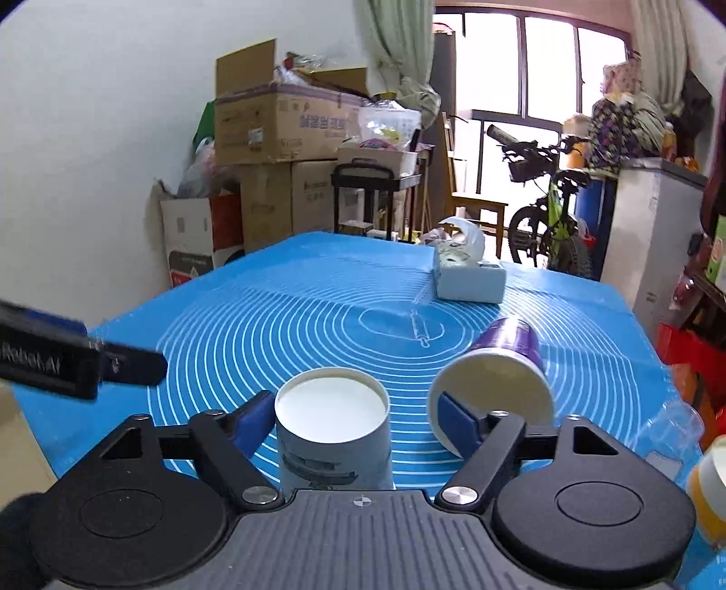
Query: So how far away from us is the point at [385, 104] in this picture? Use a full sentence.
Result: The depth of the point at [385, 104] is 111.1cm.
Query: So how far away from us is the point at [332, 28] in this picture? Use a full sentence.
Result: The depth of the point at [332, 28] is 144.3cm.
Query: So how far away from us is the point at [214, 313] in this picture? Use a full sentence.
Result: The depth of the point at [214, 313] is 39.0cm.
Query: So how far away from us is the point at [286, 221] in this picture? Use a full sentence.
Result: The depth of the point at [286, 221] is 94.9cm.
